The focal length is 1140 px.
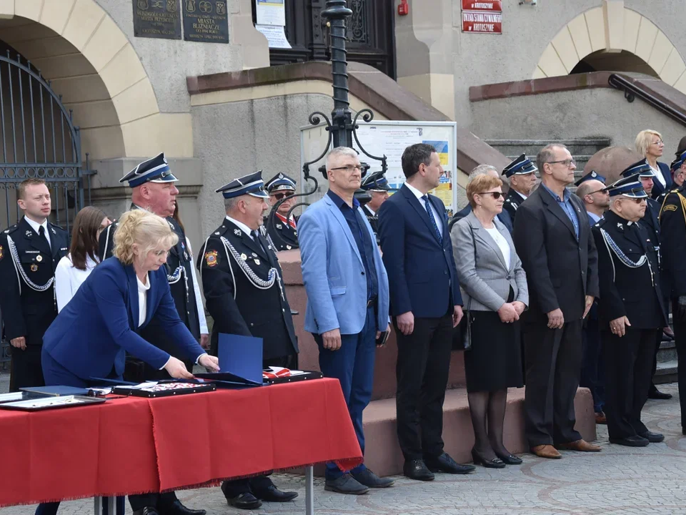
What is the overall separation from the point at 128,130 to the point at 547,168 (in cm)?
561

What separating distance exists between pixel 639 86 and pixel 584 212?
19.2ft

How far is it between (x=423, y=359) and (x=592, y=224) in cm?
243

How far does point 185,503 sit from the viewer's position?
6.51 m

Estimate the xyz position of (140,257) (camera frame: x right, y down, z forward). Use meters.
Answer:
(-0.94, 0.00, 5.26)

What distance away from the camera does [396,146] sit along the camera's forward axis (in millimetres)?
9340

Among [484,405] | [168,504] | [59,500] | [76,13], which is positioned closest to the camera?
[59,500]

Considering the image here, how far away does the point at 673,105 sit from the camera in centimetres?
1285

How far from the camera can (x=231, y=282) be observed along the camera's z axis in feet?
20.9

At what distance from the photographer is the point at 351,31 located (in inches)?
597

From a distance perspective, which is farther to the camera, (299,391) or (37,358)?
(37,358)

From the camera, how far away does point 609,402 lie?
7927 millimetres

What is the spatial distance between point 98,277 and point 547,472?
129 inches

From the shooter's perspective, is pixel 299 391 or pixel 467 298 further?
pixel 467 298

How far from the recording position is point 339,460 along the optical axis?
223 inches

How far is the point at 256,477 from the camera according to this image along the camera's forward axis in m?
6.43

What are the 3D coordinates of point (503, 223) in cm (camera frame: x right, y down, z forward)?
(115, -24, 817)

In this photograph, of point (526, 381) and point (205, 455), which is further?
point (526, 381)

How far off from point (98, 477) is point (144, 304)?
100 cm

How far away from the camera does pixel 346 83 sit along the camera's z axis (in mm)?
8462

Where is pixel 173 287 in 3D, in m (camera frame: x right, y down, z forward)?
(-0.96, 0.17, 6.43)

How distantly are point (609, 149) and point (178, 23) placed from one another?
4.72m

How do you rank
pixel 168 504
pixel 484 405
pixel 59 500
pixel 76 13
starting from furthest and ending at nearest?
1. pixel 76 13
2. pixel 484 405
3. pixel 168 504
4. pixel 59 500
